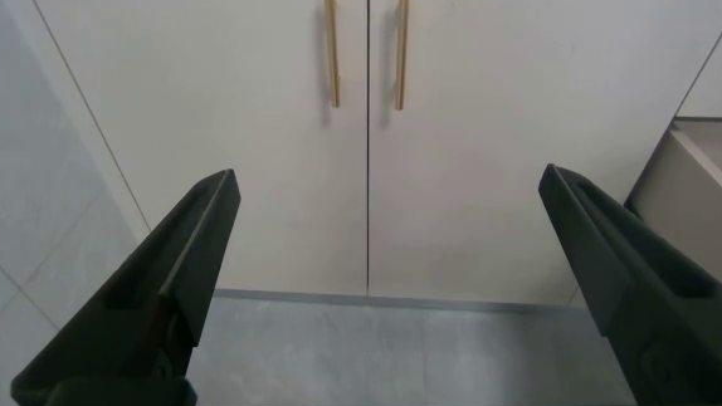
deeper object, pixel [19, 250] vs pixel [111, 176]	Pixel [111, 176].
deeper object, pixel [430, 174] vs pixel [487, 294]	Pixel [487, 294].
sensor-to-cabinet doors at [488, 157] distance	0.569 meters.
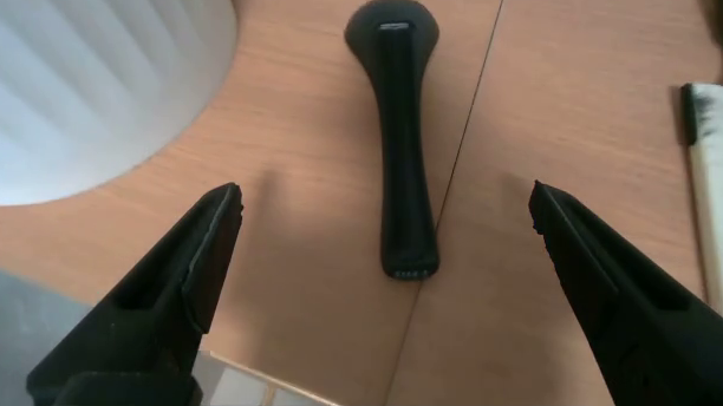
deeper object, pixel [173, 95] vs the white holder at [90, 87]	Pixel [173, 95].
deeper object, pixel [21, 65] vs pixel [122, 77]	Pixel [122, 77].
sensor-to-pixel [63, 56] distance	0.129 meters.
